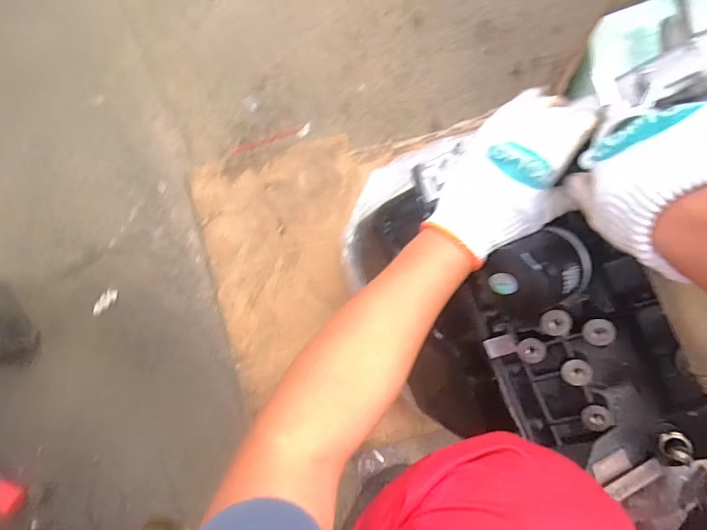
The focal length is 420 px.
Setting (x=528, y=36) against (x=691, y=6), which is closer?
(x=691, y=6)

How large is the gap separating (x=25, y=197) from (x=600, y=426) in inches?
30.80

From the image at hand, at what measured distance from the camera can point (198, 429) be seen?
613 mm

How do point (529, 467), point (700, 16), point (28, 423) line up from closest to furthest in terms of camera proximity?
point (529, 467)
point (700, 16)
point (28, 423)

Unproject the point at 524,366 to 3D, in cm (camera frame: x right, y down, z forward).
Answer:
(17.0, 10.1, 41.4)

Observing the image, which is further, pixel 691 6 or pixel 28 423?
pixel 28 423

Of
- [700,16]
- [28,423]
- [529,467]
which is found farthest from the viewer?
[28,423]

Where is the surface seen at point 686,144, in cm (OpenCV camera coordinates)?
(20.1, -7.2, 25.2)

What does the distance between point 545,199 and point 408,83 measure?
39.3 cm

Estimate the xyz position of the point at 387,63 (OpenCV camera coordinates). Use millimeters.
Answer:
(54, -324, 667)

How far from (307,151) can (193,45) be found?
25.3 centimetres

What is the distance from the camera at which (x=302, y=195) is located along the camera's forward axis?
0.643 m

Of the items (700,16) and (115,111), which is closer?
(700,16)

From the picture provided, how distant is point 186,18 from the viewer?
664 millimetres

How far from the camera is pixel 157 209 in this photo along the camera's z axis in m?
0.622

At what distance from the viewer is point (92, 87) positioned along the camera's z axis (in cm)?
63.1

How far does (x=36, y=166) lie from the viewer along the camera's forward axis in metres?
0.606

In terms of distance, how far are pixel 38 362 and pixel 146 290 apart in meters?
0.195

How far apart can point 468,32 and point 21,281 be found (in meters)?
0.782

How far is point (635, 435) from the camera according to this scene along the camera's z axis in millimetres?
401

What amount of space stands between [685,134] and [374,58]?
51.3 centimetres

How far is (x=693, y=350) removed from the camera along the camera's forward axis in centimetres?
35.0

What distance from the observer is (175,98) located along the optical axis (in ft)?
2.147
